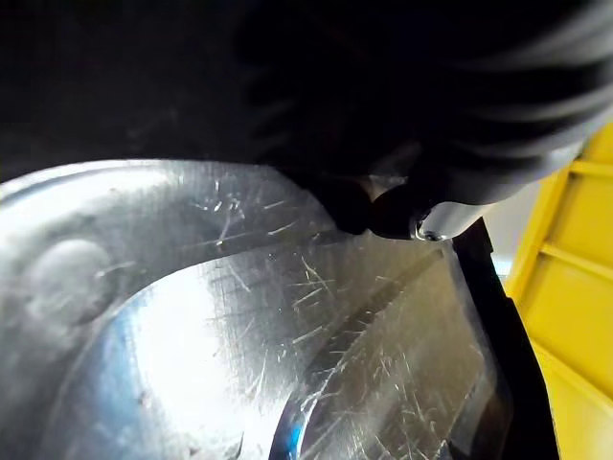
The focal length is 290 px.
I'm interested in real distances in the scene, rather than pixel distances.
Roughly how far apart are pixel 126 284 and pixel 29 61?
63mm

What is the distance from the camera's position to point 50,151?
8.7 cm

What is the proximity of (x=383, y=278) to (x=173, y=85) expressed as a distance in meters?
0.099

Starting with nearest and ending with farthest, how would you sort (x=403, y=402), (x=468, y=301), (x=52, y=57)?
1. (x=52, y=57)
2. (x=403, y=402)
3. (x=468, y=301)

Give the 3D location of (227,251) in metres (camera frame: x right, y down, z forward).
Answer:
(-0.028, 0.004, 0.093)

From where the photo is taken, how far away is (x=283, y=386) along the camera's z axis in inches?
3.37

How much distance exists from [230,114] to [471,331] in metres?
0.160

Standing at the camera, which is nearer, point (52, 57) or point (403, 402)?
point (52, 57)

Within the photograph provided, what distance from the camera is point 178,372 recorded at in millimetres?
73

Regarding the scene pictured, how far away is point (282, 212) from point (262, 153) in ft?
0.068

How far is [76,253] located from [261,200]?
58 mm

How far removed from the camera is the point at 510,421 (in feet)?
0.598

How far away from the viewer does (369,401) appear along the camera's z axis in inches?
4.13

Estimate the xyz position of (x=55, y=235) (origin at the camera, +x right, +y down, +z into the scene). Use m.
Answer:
(-0.078, -0.002, 0.087)

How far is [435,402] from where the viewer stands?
129mm

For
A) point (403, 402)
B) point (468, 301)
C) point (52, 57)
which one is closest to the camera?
point (52, 57)

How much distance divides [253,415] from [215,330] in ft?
0.090

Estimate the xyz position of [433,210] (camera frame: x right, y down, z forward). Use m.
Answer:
(0.035, -0.009, 0.084)

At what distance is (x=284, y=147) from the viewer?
0.096 metres

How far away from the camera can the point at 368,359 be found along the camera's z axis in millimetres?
106

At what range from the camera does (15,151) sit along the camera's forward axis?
82mm

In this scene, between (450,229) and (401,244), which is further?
(401,244)

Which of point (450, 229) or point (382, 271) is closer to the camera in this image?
point (450, 229)
